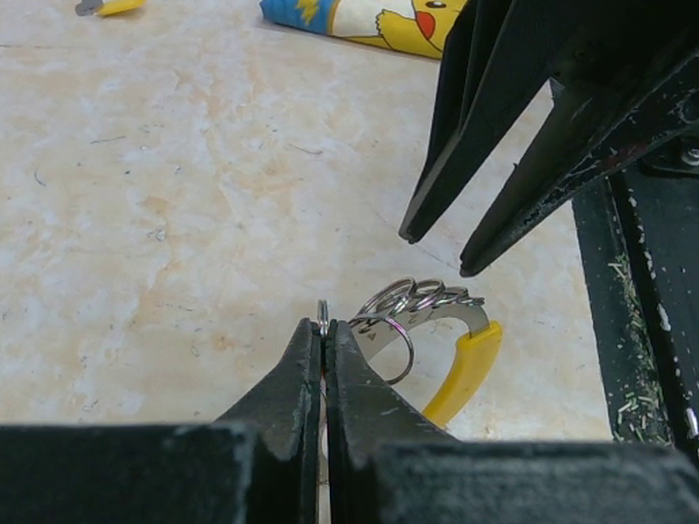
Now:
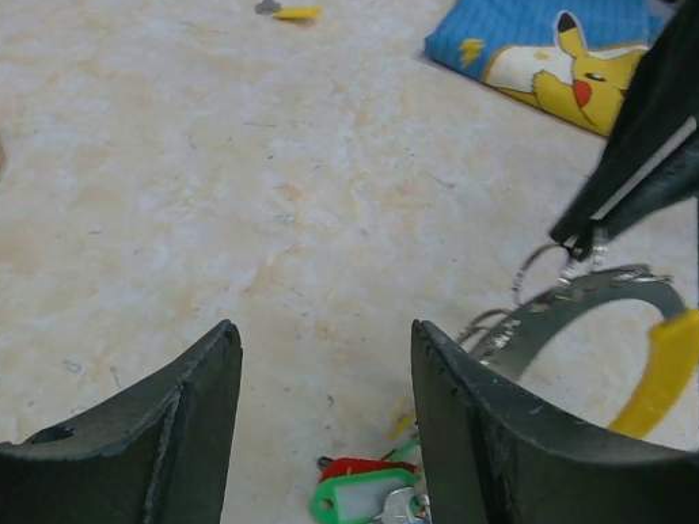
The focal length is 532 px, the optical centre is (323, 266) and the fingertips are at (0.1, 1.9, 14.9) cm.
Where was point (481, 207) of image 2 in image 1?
[353, 166]
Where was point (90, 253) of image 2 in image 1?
out of view
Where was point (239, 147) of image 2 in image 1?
[91, 170]
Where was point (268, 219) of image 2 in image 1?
[139, 240]
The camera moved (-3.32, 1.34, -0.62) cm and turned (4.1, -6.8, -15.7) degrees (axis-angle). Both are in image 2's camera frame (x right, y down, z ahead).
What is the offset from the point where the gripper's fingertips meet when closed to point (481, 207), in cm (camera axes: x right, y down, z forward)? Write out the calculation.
Same point in image 1: (353, 166)
Lens distortion: small
Corrected for the turn = (353, 166) rotated by (-4.1, 6.8, 15.7) degrees = (437, 224)
Shift in x = 437 − 481 = -44 px
Pixels from centre = 437 − 323 = 114 px
Depth = (focal length × move right − pixels from centre × move ahead) ÷ shift = (532 × (-3.32) − 114 × (-0.62)) ÷ (-44) = (-1766.24 − (-70.68)) ÷ (-44) = -1695.56 ÷ (-44) = 38.5 cm
Right of the camera = (x − centre x) × depth ÷ focal length = (481 − 323) × 38.5 ÷ 532 = 11.4 cm
Down from the camera = (y − centre y) × depth ÷ focal length = (207 − 266) × 38.5 ÷ 532 = -4.3 cm
From the fingertips = (right, down, depth) − fingertips = (11.4, -4.3, 38.5) − (0.1, 1.9, 14.9) = (11.3, -6.2, 23.6) cm
Is that point where the fingertips would close? no
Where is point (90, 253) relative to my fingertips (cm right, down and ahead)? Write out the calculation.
Same point in image 1: out of view, so can't triangulate
Estimated depth ≈ 31.1 cm
Right of the camera = (x − centre x) × depth ÷ focal length = (90 − 323) × 31.1 ÷ 532 = -13.6 cm
Down from the camera = (y − centre y) × depth ÷ focal length = (253 − 266) × 31.1 ÷ 532 = -0.8 cm
From the fingertips = (right, down, depth) − fingertips = (-13.6, -0.8, 31.1) − (0.1, 1.9, 14.9) = (-13.7, -2.7, 16.2) cm
Is that point where the fingertips would close? no
